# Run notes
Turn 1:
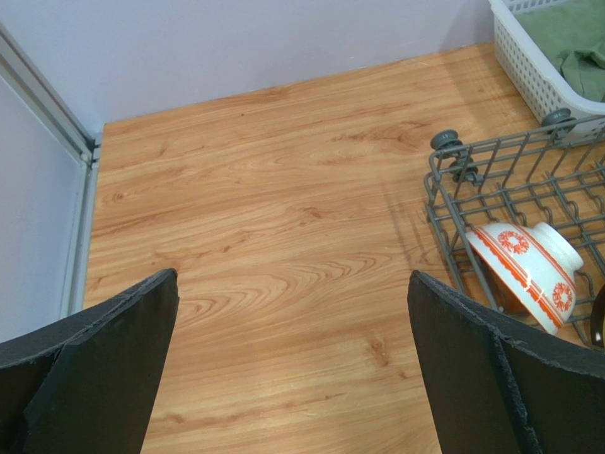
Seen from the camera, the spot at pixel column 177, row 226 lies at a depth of 51.7 centimeters.
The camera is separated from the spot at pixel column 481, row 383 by 9.1 centimeters.
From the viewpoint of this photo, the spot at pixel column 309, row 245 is 48.2 centimeters away.
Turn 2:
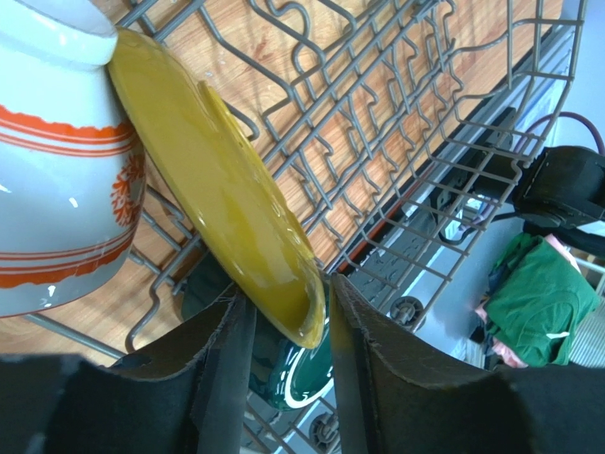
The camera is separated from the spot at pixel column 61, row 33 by 9.0 centimeters.
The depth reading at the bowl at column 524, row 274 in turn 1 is 32.4 centimeters.
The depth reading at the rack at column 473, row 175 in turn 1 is 47.0 centimeters.
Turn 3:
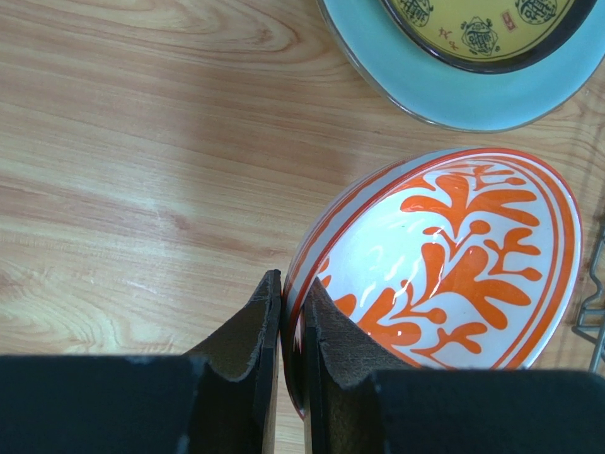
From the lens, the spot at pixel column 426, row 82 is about 21.1 centimeters away.
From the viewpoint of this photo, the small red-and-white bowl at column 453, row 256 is 18.0 centimeters away.
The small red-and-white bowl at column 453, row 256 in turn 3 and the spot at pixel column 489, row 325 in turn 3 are 3.3 centimeters apart.
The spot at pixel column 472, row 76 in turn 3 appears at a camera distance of 21.9 centimeters.
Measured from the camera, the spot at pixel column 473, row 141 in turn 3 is 27.0 centimeters away.
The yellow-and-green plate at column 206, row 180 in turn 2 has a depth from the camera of 11.4 centimeters.
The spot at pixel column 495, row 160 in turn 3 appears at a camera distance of 14.2 centimeters.
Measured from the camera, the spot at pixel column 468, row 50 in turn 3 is 21.9 centimeters away.
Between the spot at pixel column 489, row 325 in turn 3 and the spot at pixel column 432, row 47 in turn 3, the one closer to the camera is the spot at pixel column 489, row 325 in turn 3.
